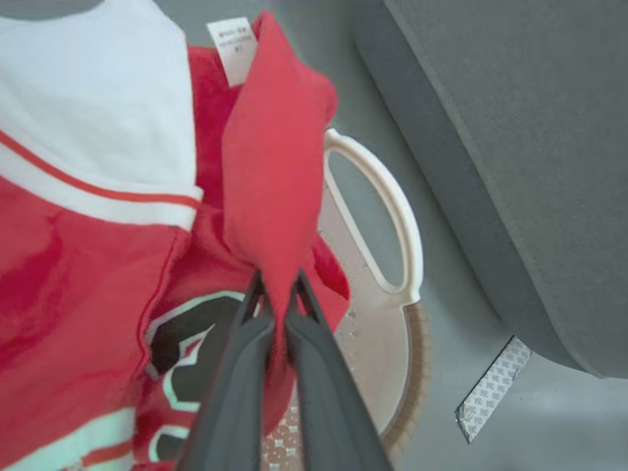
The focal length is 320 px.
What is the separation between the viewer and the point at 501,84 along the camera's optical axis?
31.0 centimetres

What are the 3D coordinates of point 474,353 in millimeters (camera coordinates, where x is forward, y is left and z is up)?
(440, -211, -157)

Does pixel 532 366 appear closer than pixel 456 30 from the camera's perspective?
No

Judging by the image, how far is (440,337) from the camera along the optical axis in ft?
1.36

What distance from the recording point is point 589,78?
10.51 inches

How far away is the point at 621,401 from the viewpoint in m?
0.59

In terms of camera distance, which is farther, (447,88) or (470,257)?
(470,257)

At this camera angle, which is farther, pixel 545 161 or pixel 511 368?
pixel 511 368

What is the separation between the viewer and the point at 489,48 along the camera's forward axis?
0.31 meters

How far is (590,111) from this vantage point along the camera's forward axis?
27.3 centimetres

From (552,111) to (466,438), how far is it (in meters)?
0.36

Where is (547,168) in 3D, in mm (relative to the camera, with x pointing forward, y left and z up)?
(307, -206, 59)

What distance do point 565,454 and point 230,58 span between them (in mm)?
656

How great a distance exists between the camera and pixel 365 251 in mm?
213

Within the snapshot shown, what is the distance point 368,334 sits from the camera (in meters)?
0.22

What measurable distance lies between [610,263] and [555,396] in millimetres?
314

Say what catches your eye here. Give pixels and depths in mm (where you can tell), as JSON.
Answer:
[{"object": "basket", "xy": [406, 261]}, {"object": "seat", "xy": [541, 163], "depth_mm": 310}]

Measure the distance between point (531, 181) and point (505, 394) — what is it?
29.9 cm
